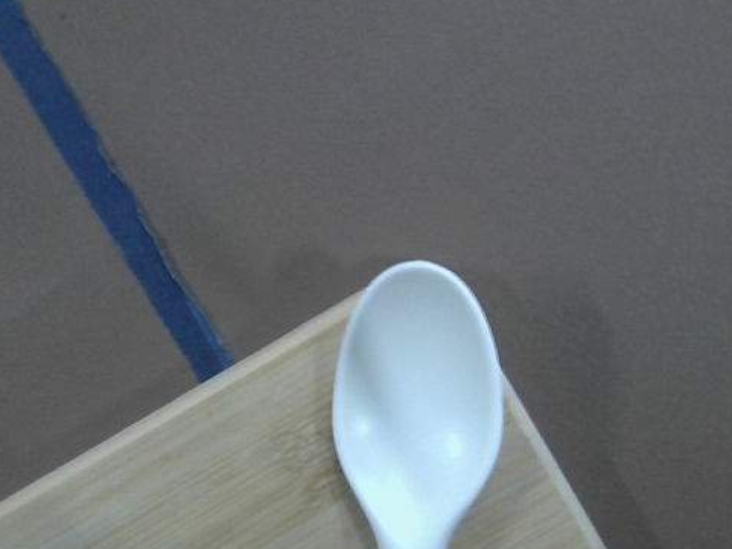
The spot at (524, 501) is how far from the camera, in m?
about 0.158 metres
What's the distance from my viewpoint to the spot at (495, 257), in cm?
about 16.1 centimetres
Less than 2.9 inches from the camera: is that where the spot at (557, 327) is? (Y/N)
N
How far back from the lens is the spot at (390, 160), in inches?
about 6.3 inches
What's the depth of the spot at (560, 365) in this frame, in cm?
about 16.2 centimetres
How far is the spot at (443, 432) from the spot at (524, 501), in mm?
about 33 millimetres
